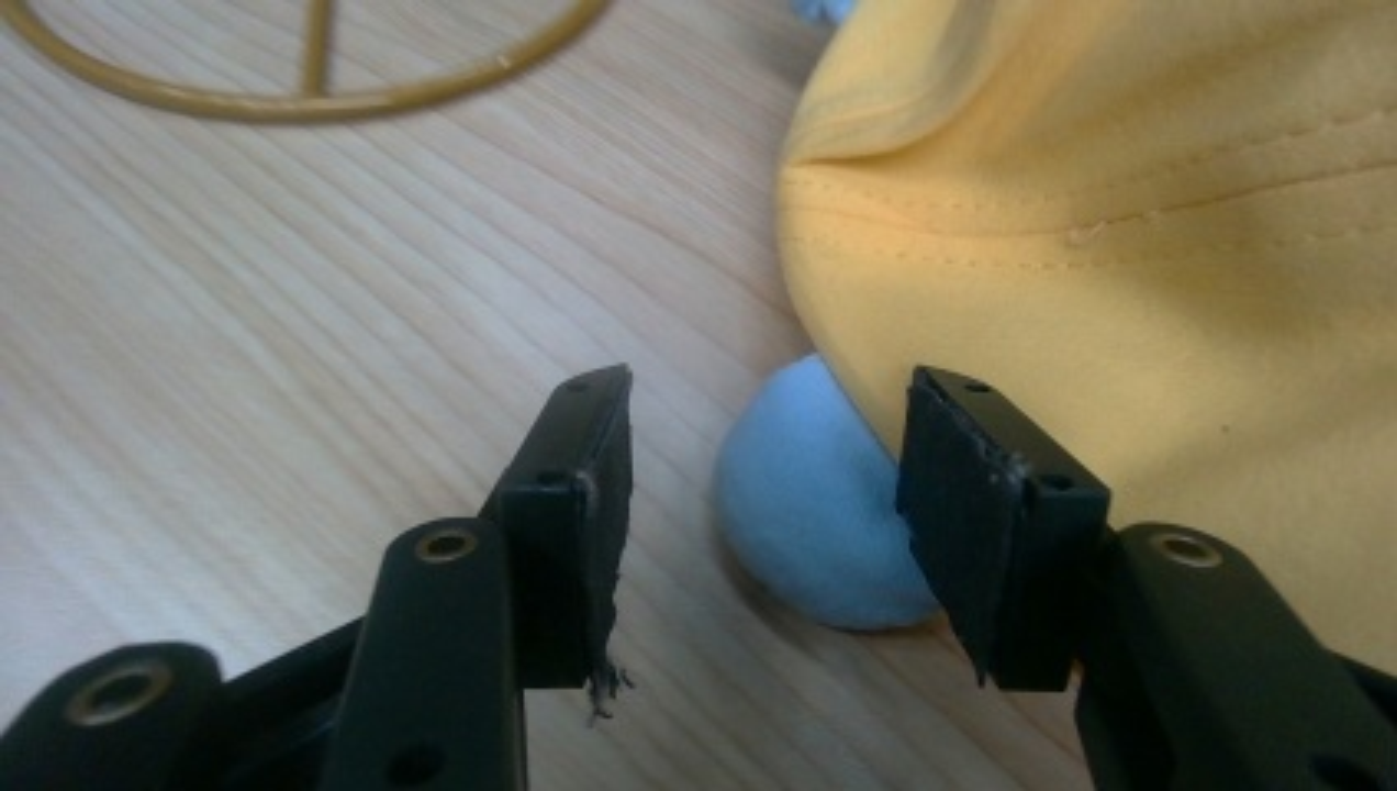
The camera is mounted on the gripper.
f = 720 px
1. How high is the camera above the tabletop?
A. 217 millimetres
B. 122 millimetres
B
